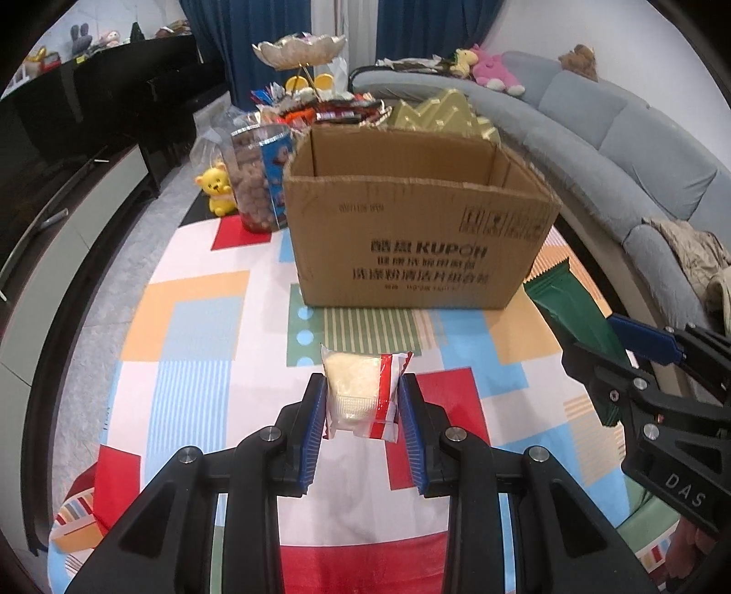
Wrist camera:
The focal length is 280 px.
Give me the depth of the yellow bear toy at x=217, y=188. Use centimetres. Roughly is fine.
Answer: around 38cm
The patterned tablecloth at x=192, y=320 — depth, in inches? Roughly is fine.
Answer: around 12in
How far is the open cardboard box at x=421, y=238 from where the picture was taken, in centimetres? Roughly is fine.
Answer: around 22cm
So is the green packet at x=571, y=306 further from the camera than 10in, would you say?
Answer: no
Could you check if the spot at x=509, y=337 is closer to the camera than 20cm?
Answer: no
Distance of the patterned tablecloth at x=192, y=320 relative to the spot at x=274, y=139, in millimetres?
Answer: around 240mm
